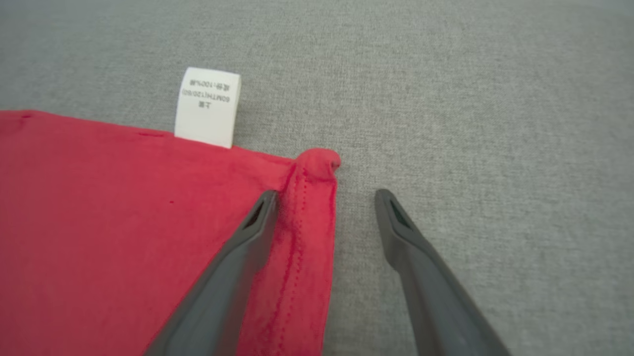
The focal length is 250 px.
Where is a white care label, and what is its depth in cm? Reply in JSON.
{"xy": [208, 107], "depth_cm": 10.6}
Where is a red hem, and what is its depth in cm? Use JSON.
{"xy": [307, 218], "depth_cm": 9.5}
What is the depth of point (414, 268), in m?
0.069
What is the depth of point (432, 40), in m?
0.152
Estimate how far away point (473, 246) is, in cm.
9.3
